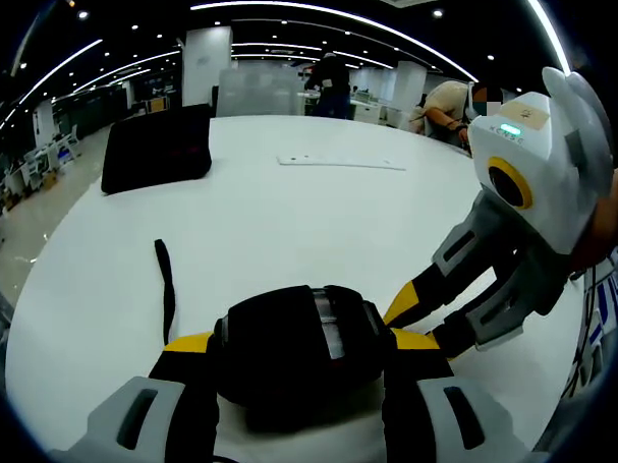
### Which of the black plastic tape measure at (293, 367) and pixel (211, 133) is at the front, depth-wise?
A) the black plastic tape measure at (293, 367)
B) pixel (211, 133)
A) the black plastic tape measure at (293, 367)

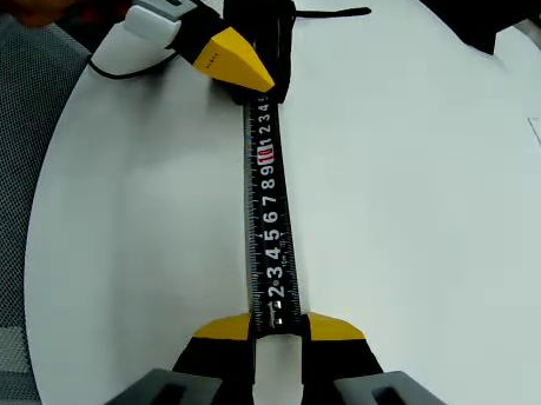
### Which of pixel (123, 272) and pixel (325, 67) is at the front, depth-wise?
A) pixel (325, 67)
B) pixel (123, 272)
B) pixel (123, 272)

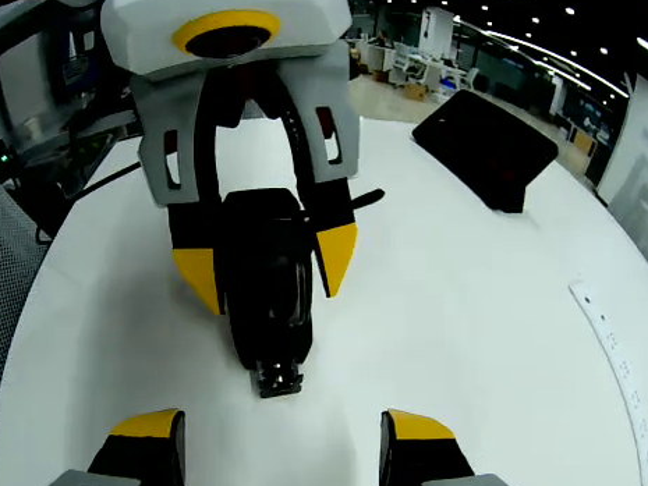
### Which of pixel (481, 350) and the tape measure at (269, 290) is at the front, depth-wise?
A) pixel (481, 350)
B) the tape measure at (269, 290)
B) the tape measure at (269, 290)

